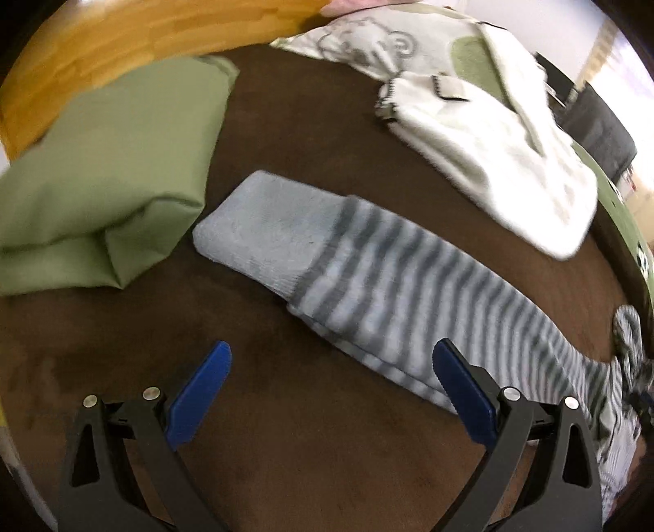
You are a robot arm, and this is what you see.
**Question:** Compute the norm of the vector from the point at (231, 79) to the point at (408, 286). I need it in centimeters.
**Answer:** 34.3

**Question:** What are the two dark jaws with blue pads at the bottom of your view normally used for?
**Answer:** They are used for gripping and picking up objects.

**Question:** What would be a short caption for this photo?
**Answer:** Gripper over assorted fabrics

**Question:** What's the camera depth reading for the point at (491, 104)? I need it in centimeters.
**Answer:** 30.9

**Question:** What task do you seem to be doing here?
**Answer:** You seem to be handling or folding cloth items laid out on a brown surface.

